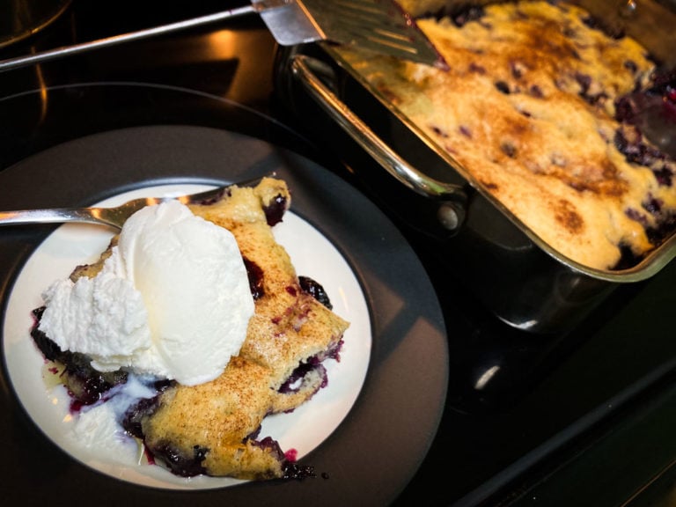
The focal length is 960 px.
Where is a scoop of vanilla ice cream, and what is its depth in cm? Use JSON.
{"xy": [157, 299], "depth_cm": 46.6}
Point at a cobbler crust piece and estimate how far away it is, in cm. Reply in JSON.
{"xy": [252, 373], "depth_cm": 49.1}
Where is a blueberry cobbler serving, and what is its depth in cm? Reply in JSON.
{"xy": [205, 302], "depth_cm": 47.2}
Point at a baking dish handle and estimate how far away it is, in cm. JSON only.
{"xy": [382, 148], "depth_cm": 52.8}
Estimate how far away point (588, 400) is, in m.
0.576
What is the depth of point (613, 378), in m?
0.594
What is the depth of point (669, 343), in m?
0.627
